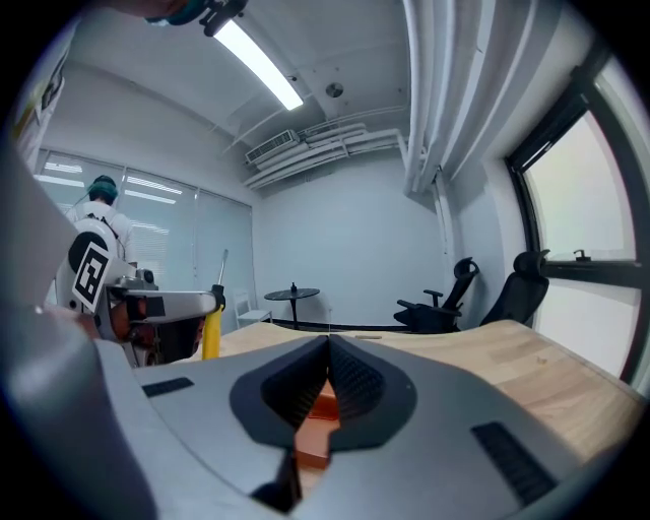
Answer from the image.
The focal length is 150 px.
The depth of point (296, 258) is 8 ft.
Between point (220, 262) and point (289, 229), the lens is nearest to point (220, 262).
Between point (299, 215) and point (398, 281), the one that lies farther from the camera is point (299, 215).
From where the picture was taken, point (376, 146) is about 6 ft away.
